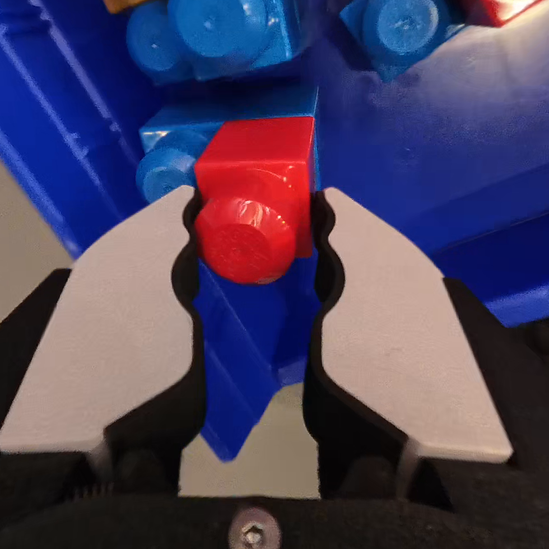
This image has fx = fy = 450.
When point (229, 87) and point (409, 407) are compared by camera distance, the farther is point (229, 87).
The z-distance from the camera to point (415, 422) is 7.0 cm.
The camera depth at point (401, 215) is 23.1 cm.
